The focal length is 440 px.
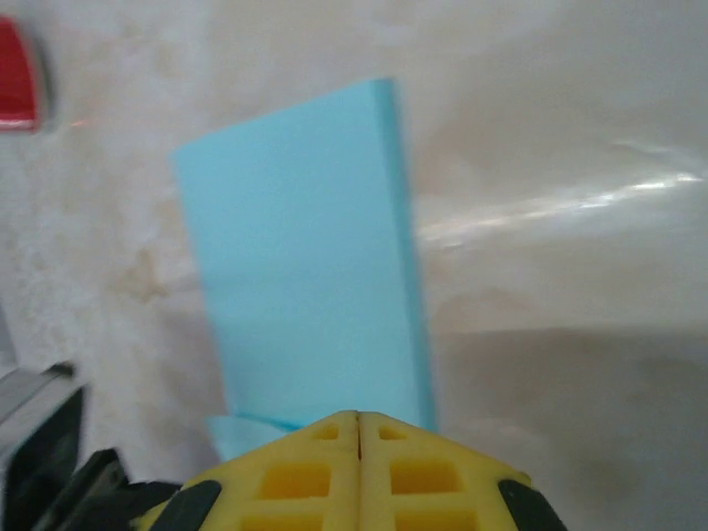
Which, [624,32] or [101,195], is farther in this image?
[101,195]

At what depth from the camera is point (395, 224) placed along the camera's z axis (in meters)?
0.104

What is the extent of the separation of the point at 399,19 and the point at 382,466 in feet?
0.287

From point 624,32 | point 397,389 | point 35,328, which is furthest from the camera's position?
point 35,328

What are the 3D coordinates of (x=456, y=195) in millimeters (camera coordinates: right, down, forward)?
(22, -16, 92)

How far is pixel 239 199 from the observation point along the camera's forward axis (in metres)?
0.146

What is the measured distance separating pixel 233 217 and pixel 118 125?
0.314 feet

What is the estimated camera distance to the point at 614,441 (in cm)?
8.0

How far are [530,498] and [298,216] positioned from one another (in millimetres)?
92

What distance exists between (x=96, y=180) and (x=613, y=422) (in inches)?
10.04

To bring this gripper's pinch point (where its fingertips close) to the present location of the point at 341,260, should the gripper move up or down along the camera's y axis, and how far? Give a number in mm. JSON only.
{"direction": "up", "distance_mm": 38}

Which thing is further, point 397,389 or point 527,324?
point 397,389

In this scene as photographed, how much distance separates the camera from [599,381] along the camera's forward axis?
8.0 centimetres

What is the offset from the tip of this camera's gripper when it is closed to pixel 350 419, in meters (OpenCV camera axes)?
(-0.001, -0.006, -0.008)

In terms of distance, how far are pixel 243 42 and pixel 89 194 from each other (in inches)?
6.72

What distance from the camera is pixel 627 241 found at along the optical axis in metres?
0.072

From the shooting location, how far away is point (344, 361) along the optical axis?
5.01 inches

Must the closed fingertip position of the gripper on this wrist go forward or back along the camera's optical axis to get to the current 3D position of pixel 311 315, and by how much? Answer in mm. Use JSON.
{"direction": "forward", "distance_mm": 40}

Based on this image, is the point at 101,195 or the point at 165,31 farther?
the point at 101,195

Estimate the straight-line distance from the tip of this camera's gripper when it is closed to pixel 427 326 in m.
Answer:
0.030

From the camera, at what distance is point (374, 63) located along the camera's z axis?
3.88 inches

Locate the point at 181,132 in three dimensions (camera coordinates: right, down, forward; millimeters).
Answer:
(-65, -52, 162)

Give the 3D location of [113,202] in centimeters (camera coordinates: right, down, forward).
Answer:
(-12.5, -3.5, 22.4)

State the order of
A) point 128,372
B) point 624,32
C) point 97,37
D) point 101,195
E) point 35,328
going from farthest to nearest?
point 35,328, point 128,372, point 101,195, point 97,37, point 624,32

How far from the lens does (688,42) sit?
62mm

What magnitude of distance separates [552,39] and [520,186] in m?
0.025

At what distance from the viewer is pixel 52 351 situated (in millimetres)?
415
